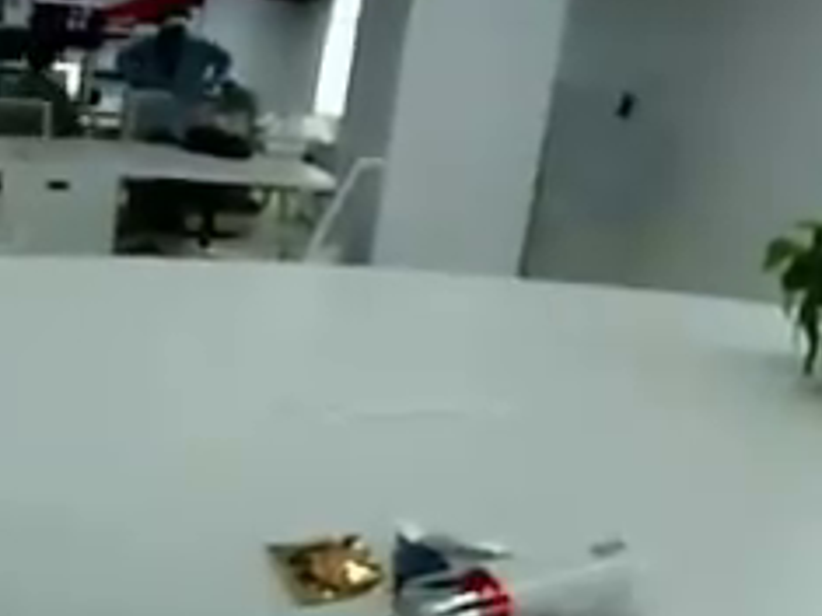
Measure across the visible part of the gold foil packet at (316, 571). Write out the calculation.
Real span ≈ 6.2 cm
Endpoints: (281, 576), (379, 563)
Span in pixels = √((379 − 281)² + (576 − 563)²) = 99 px
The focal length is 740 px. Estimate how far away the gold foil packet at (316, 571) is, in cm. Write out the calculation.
Distance = focal length × real span / span in pixels = 740 × 6.2 / 99 = 46.3 cm
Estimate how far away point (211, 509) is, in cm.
48.9
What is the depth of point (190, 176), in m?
2.375
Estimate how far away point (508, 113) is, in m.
3.039
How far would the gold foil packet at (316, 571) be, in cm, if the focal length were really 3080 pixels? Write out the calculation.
Distance = focal length × real span / span in pixels = 3080 × 6.2 / 99 = 192.9 cm
